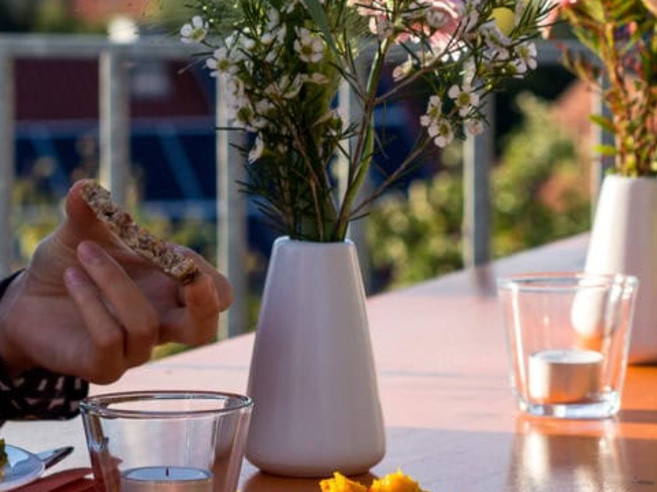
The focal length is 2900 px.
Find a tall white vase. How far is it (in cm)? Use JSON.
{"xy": [315, 365], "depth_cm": 157.8}
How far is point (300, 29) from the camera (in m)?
1.568
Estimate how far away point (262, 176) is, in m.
1.613
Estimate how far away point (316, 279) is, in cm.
159.5
